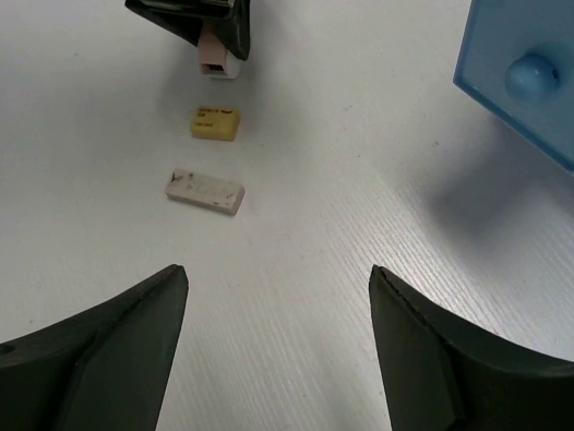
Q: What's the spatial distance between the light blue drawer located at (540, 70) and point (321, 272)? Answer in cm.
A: They're about 16.2 centimeters apart.
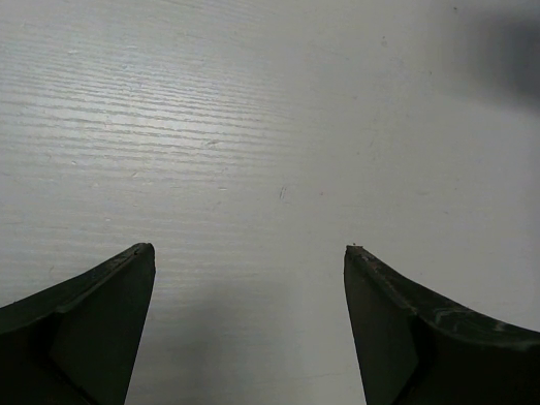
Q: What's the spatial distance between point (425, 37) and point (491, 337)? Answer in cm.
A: They're about 26.1 centimeters apart.
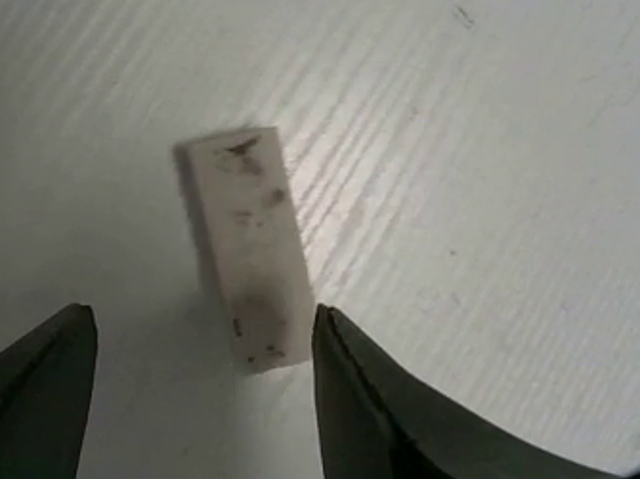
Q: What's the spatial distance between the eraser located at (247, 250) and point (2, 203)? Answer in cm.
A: They're about 5.6 centimeters apart.
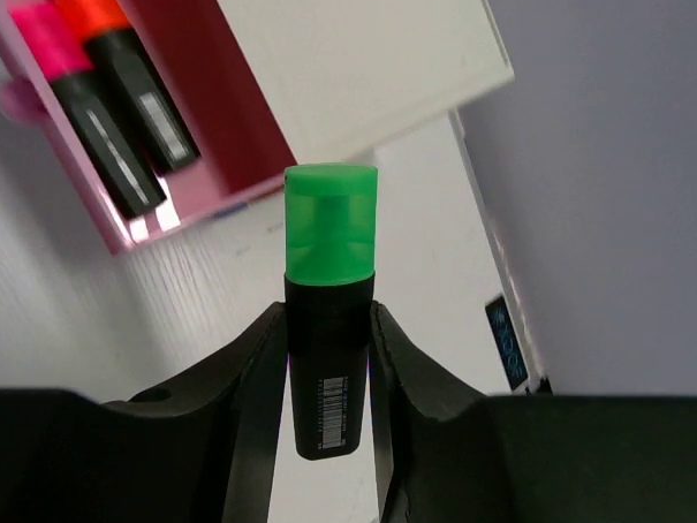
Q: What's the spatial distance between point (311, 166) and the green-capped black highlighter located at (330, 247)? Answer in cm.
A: They're about 2.4 centimeters apart.
